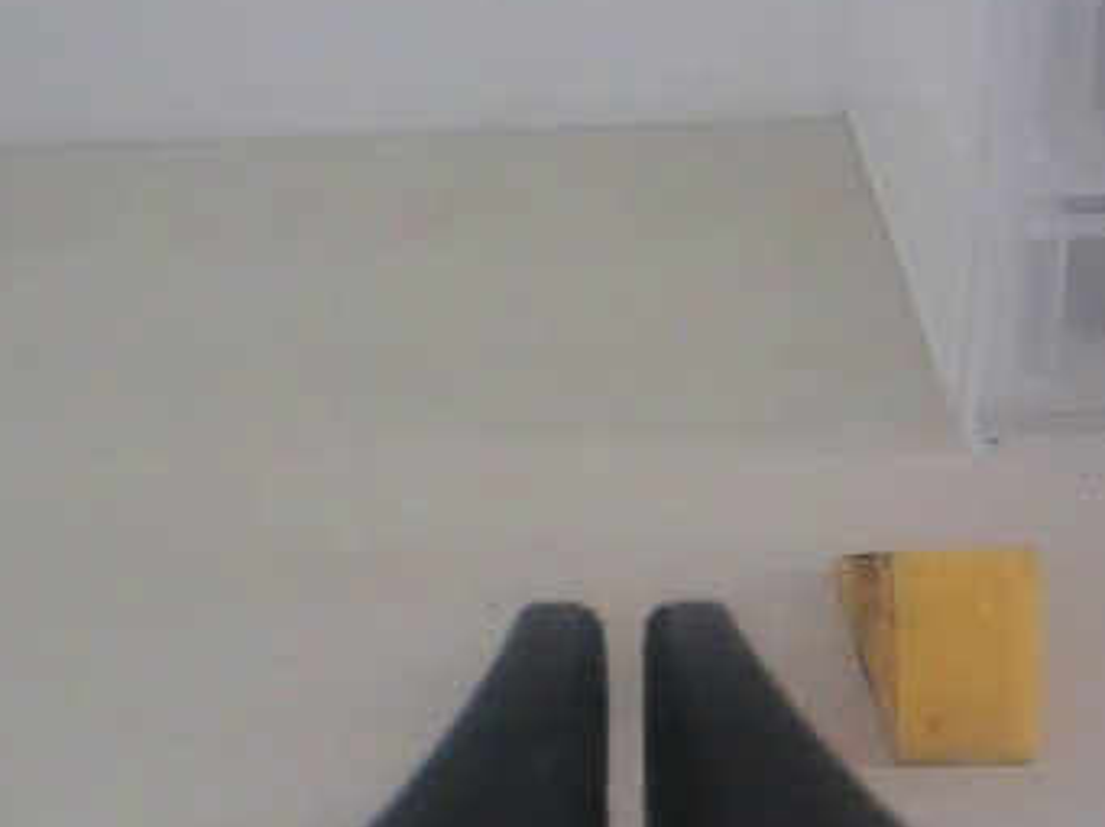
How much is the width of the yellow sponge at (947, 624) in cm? 4.2 centimetres
